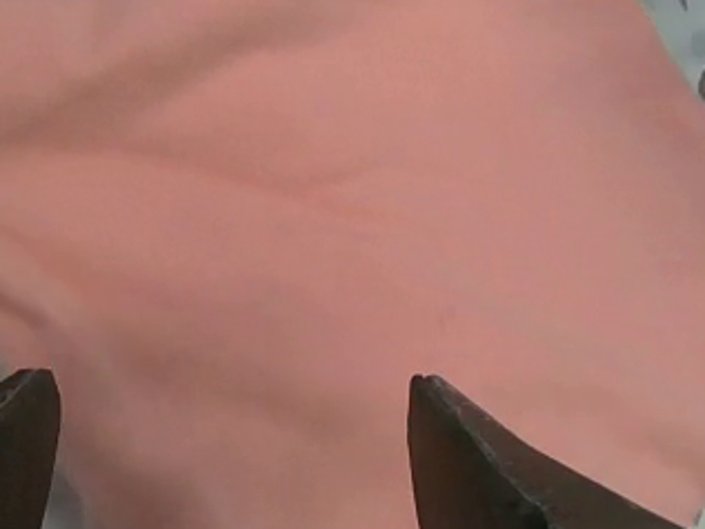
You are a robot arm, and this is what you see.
What's the z-distance of point x=96, y=190 from the camera? Use inches. Use a full sentence.
From the viewpoint of this photo, point x=96, y=190 is 7.8 in away.

Which is further into the scene, point x=579, y=358 or point x=16, y=134? Use a full sentence.
Of point x=579, y=358 and point x=16, y=134, the one farther from the camera is point x=579, y=358.

Estimate the distance that separates point x=439, y=176 and point x=579, y=358. Use inches. Use a full sentence.
The distance separating point x=439, y=176 and point x=579, y=358 is roughly 2.6 in.

Find the real distance, not the image one, between point x=325, y=65 and point x=16, y=134. Use inches. Use a full sentence.
Going straight from point x=325, y=65 to point x=16, y=134 covers 3.5 in.

Which lies at the greater depth: point x=439, y=176 or point x=194, y=330? Use a full sentence.
Between point x=439, y=176 and point x=194, y=330, the more distant from the lens is point x=439, y=176.

distance camera point x=325, y=65
Use inches. Use a full sentence.
Looking through the camera, point x=325, y=65 is about 9.4 in away.

Estimate depth: point x=581, y=190. Use inches. Use a full sentence.
Looking through the camera, point x=581, y=190 is about 10.9 in away.

Tell me the distance between point x=194, y=330 and point x=96, y=190. Use inches. Use a full sentence.
The direct distance between point x=194, y=330 and point x=96, y=190 works out to 1.6 in.

